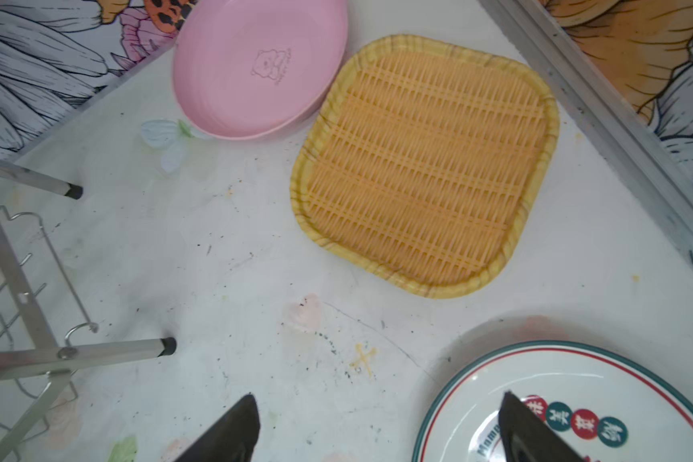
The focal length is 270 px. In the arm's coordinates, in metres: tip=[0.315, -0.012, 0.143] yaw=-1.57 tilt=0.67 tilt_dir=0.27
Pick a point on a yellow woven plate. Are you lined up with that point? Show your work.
Yellow woven plate: at (425, 167)
Where the gripper would land if lowered straight down: (408, 349)
Gap right in the image ≈ 0.020 m
Gap up in the image ≈ 0.141 m
Image right, in the arm's axes = (cos(yaw), sin(yaw)) = (cos(-1.57), sin(-1.57)) = (0.001, -1.000)
Image up, in the arm's axes = (-sin(yaw), cos(yaw)) = (1.000, 0.001)
Move = gap right × image right + gap up × image up = 0.020 × (0.001, -1.000) + 0.141 × (1.000, 0.001) = (0.141, -0.020) m
Goal = tip + move = (0.315, -0.012) + (0.141, -0.020) = (0.456, -0.032) m
Distance to move = √(0.141² + (-0.020)²) = 0.142 m
Lined up (within 0.02 m)? 0.142 ≥ 0.02, so no
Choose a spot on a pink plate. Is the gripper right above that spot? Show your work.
Pink plate: at (258, 70)
Where the gripper would land if lowered straight down: (408, 349)
Gap right in the image ≈ -0.158 m
Gap up in the image ≈ 0.275 m
Image right, in the arm's axes = (cos(yaw), sin(yaw)) = (cos(-1.57), sin(-1.57)) = (0.001, -1.000)
Image up, in the arm's axes = (-sin(yaw), cos(yaw)) = (1.000, 0.001)
Move = gap right × image right + gap up × image up = -0.158 × (0.001, -1.000) + 0.275 × (1.000, 0.001) = (0.275, 0.158) m
Goal = tip + move = (0.315, -0.012) + (0.275, 0.158) = (0.590, 0.146) m
Distance to move = √(0.275² + 0.158²) = 0.317 m
Lined up (within 0.02 m)? 0.317 ≥ 0.02, so no
